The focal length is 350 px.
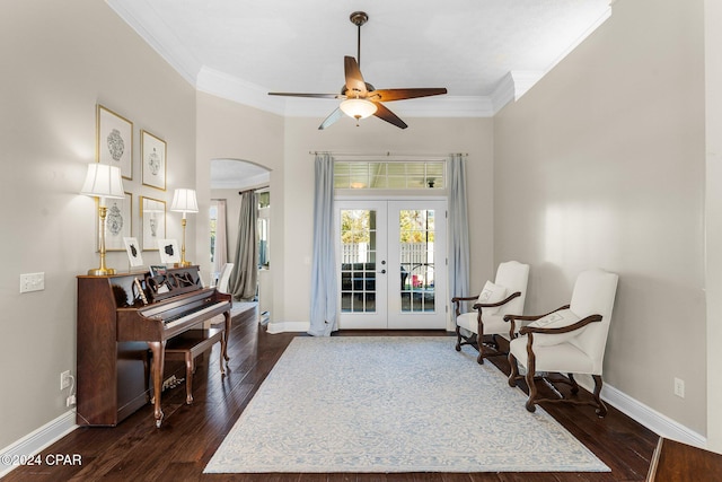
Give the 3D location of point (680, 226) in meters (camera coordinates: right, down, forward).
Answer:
(2.11, -0.10, 2.33)

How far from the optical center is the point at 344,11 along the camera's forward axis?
333cm

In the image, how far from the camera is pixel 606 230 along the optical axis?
3012 millimetres

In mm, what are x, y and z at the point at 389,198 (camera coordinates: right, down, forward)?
(449, -669, 5516)

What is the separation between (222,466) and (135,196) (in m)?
2.50

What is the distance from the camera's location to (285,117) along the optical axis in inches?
213

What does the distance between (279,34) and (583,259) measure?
3.78 meters

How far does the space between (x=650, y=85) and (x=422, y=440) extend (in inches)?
119

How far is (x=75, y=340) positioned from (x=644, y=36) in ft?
15.6

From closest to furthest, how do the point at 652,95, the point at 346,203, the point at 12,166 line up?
the point at 12,166
the point at 652,95
the point at 346,203

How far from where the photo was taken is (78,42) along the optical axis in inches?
104

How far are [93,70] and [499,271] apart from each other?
4.66 m

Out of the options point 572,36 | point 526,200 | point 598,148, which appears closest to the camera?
point 598,148

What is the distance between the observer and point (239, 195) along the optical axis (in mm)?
9289

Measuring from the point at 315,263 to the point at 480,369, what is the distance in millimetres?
2674

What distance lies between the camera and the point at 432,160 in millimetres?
5543

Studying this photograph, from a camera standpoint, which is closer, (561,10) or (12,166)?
(12,166)

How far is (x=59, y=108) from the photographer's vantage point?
97.6 inches

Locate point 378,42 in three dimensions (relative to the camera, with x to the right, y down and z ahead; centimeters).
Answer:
(19, -216, 385)

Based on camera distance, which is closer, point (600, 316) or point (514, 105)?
point (600, 316)

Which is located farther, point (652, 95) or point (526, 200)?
point (526, 200)

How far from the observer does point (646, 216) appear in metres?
2.60

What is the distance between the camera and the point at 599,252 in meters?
3.10
